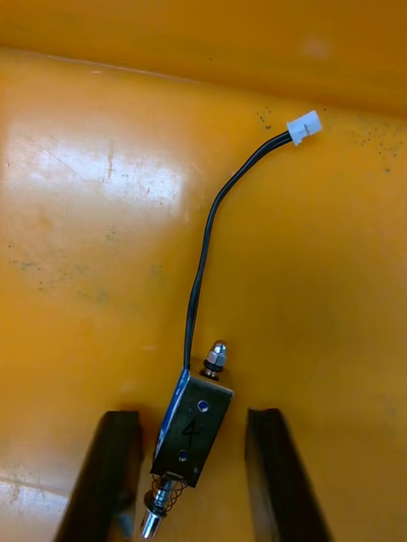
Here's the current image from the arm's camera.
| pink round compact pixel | not in the image |
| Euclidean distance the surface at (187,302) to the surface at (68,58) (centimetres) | 8.2 |
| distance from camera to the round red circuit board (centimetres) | not visible |
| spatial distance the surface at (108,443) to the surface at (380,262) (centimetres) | 9.4 |
